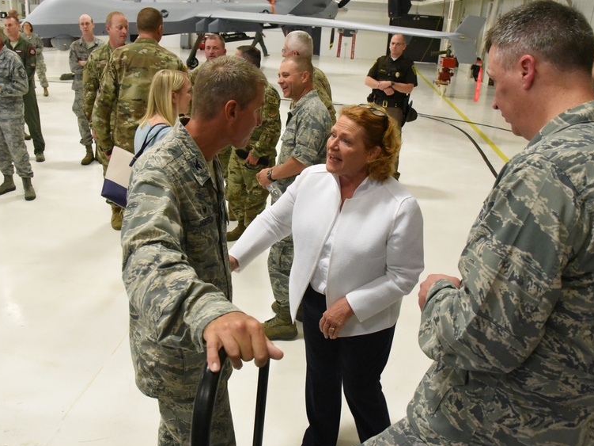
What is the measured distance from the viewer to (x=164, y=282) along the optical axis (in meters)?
1.05

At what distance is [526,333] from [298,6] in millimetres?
16902

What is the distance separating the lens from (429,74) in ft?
65.5

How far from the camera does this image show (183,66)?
406 centimetres

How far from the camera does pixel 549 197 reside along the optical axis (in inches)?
40.5

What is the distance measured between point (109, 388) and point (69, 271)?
161 cm

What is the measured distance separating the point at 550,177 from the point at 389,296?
1.04m

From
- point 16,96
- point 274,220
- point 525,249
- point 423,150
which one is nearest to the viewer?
point 525,249

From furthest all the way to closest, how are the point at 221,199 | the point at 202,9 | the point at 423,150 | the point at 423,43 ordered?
the point at 423,43, the point at 202,9, the point at 423,150, the point at 221,199

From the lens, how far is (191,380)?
159 centimetres

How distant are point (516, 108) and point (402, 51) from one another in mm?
5283

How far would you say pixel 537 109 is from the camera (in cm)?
117

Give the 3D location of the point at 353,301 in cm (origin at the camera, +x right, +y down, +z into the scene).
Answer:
(22, 31, 196)

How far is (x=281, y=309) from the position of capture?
333 cm

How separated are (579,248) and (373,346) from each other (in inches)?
47.1

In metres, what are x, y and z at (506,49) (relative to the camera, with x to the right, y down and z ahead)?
(0.49, -0.41, 1.17)

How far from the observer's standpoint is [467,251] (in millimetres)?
1151

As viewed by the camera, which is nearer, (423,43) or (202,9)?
(202,9)

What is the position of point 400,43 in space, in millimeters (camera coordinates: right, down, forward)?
(1268, -2208, 6038)

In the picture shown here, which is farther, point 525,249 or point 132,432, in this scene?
point 132,432

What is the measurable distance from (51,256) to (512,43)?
4.22 metres

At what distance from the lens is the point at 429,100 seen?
44.3ft

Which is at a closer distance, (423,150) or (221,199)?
(221,199)
